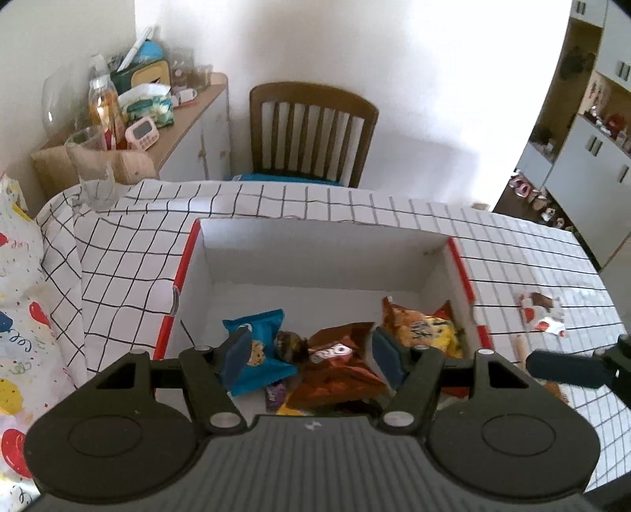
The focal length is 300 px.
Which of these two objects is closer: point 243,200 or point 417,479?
point 417,479

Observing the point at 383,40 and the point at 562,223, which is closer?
the point at 383,40

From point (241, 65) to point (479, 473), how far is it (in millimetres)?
1090

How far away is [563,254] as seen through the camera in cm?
47.6

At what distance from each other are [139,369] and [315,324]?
10.39 inches

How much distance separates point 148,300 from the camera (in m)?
0.32

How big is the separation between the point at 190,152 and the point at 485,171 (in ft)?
3.91

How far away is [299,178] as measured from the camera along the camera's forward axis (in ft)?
3.48

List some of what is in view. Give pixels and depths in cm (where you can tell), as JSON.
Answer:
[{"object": "balloon-print cloth", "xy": [18, 315]}, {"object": "open white box", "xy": [316, 256], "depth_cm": 32.1}, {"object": "sideboard", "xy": [197, 114], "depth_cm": 65.0}, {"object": "table", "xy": [532, 252], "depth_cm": 46.5}, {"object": "pink timer", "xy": [141, 135], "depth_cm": 48.3}]

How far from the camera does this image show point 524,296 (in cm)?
37.3

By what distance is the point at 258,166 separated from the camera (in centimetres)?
109.3

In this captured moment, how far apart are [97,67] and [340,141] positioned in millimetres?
805

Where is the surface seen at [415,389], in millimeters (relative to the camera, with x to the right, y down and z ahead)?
(28, 34, 70)

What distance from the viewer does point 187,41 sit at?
0.72 meters

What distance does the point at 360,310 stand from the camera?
345 mm

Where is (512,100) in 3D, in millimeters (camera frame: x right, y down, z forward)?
(800, -651, 843)

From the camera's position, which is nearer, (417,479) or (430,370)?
(417,479)

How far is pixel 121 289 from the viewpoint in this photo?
328 mm
